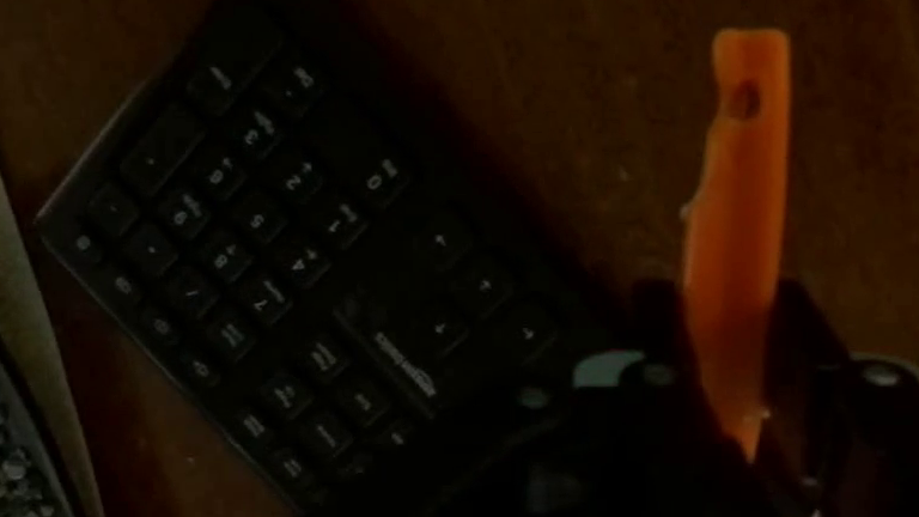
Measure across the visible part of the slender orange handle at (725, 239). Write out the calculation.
Actual size ≈ 1.7 cm
Endpoints: (687, 236), (782, 245)
Size in pixels = √((782 − 687)² + (245 − 236)²) = 95 px
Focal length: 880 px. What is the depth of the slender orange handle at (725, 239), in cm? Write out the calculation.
Depth = focal length × actual size ÷ size in pixels = 880 × 1.7 ÷ 95 = 15.7 cm
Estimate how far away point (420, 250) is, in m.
0.270
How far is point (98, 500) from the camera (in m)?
0.356
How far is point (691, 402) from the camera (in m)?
0.122
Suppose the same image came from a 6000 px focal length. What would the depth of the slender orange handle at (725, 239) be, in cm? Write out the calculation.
Depth = focal length × actual size ÷ size in pixels = 6000 × 1.7 ÷ 95 = 107.4 cm
